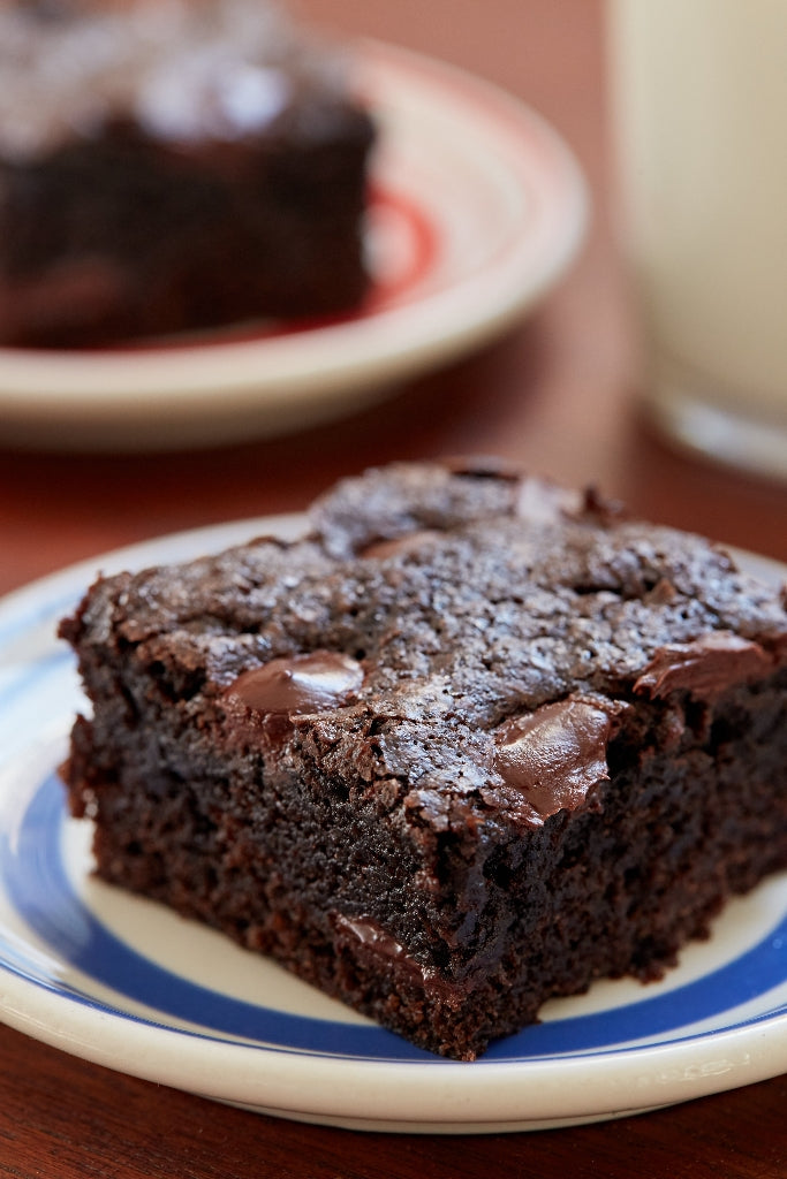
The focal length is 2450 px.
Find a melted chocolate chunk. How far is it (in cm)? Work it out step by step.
Position in the image: (704, 667)
Endpoints: (637, 679), (769, 655)
Span in the image = sqrt((769 - 637)^2 + (679 - 655)^2) = 134 px
Physical span: about 1.4 cm
Distance from the camera = focal length * physical span / span in the image = 2450 * 1.4 / 134 = 25.6 cm
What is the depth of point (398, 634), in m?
0.260
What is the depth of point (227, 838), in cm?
26.5
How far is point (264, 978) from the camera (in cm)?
26.1
